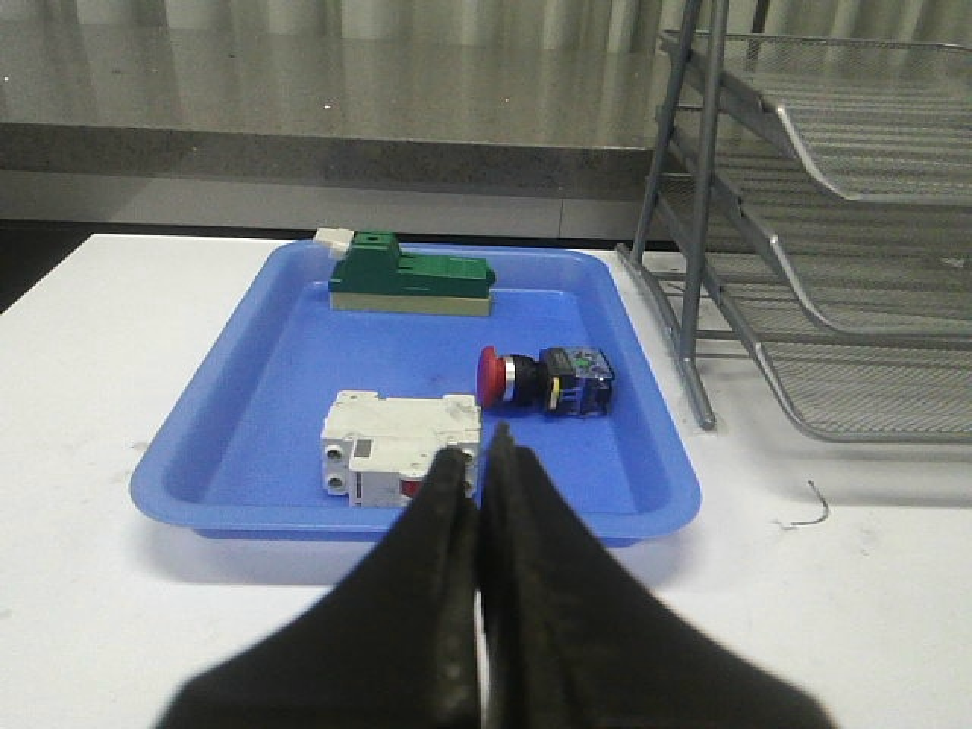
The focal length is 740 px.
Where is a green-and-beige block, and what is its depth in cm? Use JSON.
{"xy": [412, 280], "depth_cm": 54.4}
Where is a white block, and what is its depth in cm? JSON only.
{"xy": [398, 447], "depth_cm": 35.5}
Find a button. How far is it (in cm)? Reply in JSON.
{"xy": [545, 381], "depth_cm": 43.6}
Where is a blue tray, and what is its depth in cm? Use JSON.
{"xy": [245, 441], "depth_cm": 40.9}
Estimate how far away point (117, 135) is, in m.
0.632
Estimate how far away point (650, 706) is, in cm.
5.6
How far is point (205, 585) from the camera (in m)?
0.325
